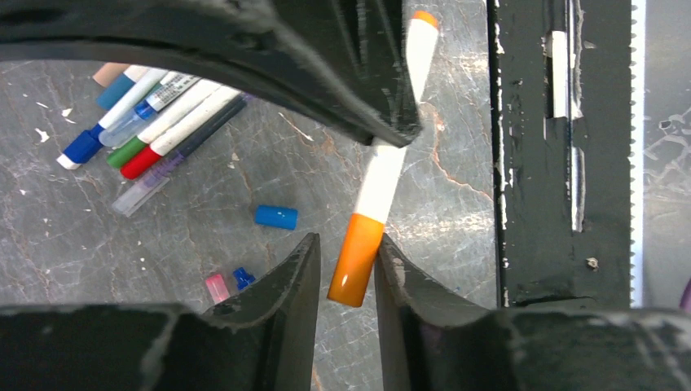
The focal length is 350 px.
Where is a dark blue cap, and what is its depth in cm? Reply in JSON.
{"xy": [275, 216], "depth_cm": 26.9}
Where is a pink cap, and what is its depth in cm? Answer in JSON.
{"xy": [217, 288], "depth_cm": 27.7}
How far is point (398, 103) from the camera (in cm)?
11.8
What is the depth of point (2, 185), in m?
0.265
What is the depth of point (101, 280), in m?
0.278
